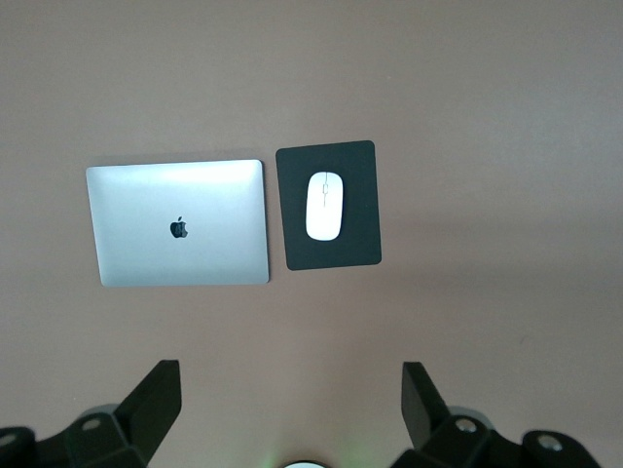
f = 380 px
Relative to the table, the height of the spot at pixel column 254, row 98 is 0 mm.
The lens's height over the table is 637 mm.
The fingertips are 487 mm off the table.
